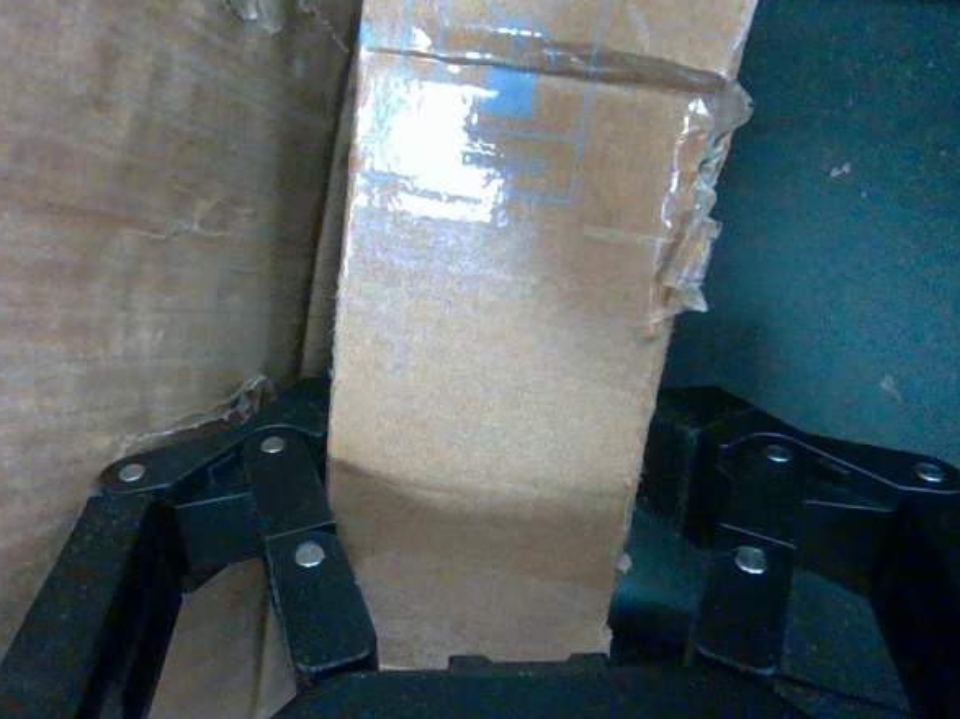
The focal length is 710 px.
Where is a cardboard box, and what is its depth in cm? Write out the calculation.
Location: (553, 105)
Opposite edges: (340, 280), (681, 309)
Apparent size = √((681 − 340)² + (309 − 280)²) = 342 px
Actual size ≈ 5.4 cm
Depth = focal length × actual size / apparent size = 710 × 5.4 / 342 = 11.2 cm
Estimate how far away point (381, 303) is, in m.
0.117
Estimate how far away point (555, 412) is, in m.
0.117
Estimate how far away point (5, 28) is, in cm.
8.5
